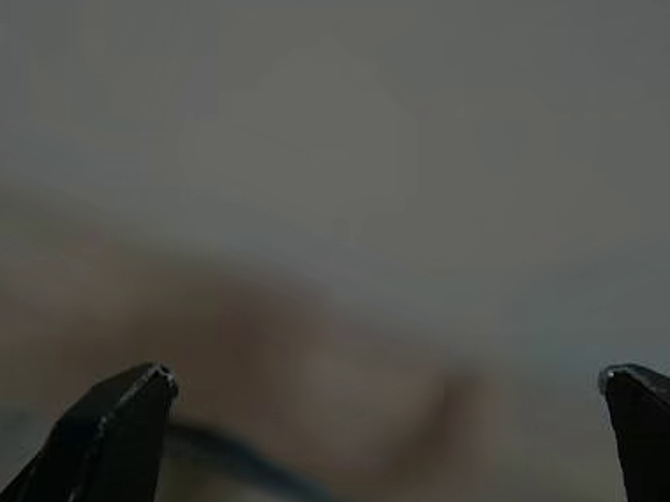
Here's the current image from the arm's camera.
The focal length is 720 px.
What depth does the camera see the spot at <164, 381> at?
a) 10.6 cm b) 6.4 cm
a
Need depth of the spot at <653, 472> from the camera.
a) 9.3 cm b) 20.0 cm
a
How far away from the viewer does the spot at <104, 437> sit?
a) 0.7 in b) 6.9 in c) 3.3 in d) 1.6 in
c
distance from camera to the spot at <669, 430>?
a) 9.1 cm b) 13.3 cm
a
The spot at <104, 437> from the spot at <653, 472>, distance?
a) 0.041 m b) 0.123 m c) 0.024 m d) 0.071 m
d
